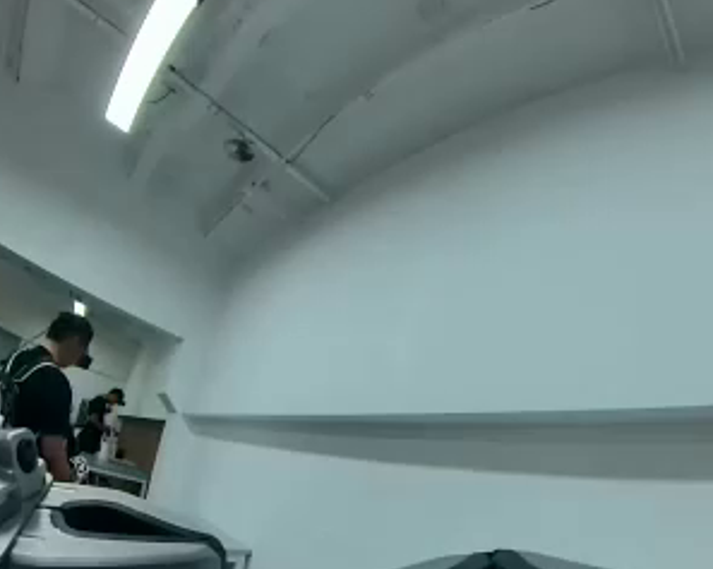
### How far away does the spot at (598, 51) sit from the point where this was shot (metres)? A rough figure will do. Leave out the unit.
1.42

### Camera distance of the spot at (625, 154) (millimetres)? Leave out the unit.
1081

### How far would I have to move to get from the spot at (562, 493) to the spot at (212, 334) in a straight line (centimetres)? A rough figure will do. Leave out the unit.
333

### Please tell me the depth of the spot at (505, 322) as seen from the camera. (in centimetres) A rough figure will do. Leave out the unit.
105

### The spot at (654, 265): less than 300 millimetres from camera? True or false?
False

